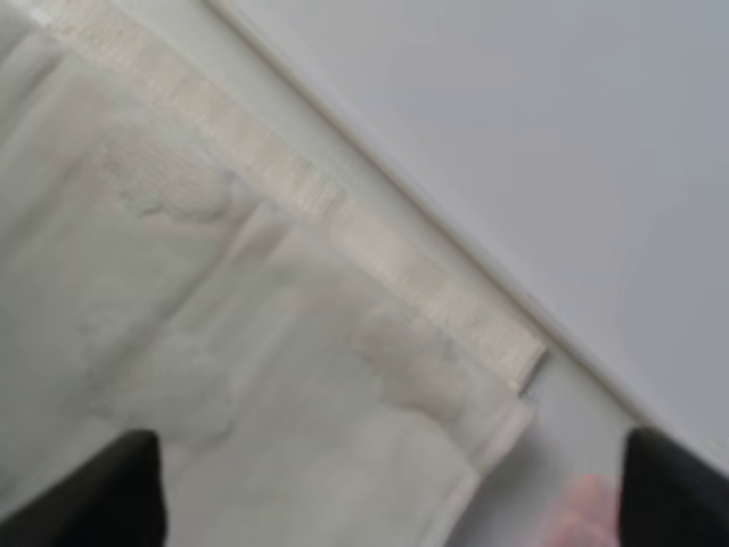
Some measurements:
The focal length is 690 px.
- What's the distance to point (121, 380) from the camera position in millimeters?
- 180 millimetres
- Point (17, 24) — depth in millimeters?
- 202 millimetres
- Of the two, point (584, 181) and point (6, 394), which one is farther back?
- point (584, 181)
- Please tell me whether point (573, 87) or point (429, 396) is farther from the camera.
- point (573, 87)
